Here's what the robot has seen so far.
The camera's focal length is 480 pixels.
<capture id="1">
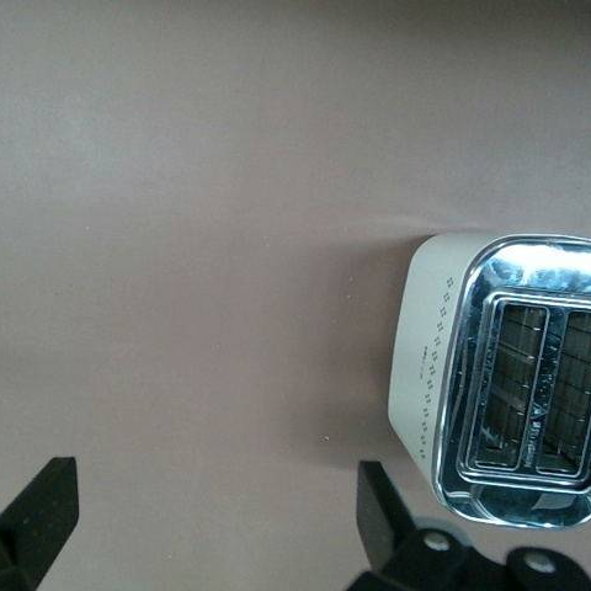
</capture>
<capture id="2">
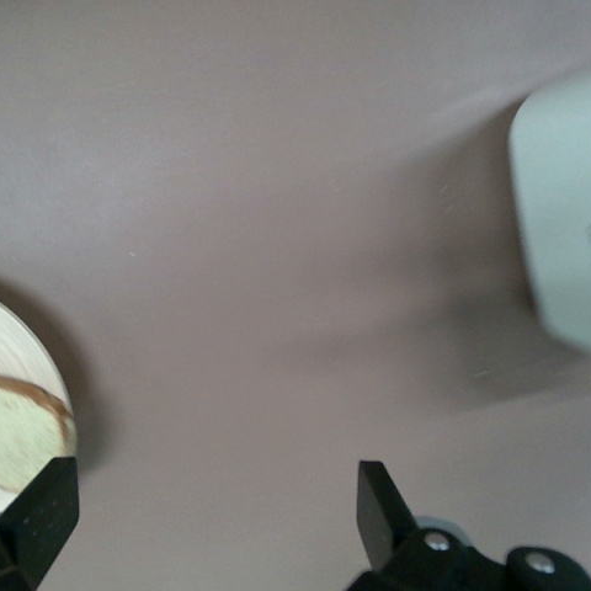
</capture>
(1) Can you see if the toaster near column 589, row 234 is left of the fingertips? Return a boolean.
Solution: False
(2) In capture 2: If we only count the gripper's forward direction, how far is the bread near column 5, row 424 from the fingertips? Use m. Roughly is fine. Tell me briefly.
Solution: That'd be 0.30 m.
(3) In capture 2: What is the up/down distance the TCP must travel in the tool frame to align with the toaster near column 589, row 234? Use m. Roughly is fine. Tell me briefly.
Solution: You need 0.08 m up.
